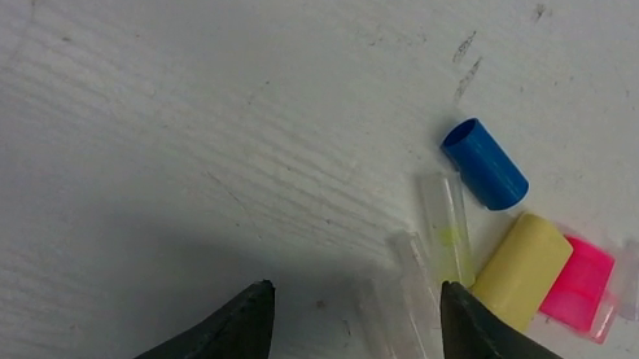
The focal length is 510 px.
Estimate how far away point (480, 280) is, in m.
0.176
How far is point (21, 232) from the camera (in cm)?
12.4
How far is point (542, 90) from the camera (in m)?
0.189
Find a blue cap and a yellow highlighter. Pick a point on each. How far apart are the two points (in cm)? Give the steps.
Blue cap: pixel (497, 183), depth ≈ 16.9 cm
Yellow highlighter: pixel (515, 283), depth ≈ 17.1 cm
Difference in the image plane ≈ 3.4 cm
Depth difference = 17.1 − 16.9 = 0.2 cm
Total distance = √(difference in the image plane² + depth difference²) = √(3.4² + 0.2²) = 3.4 cm
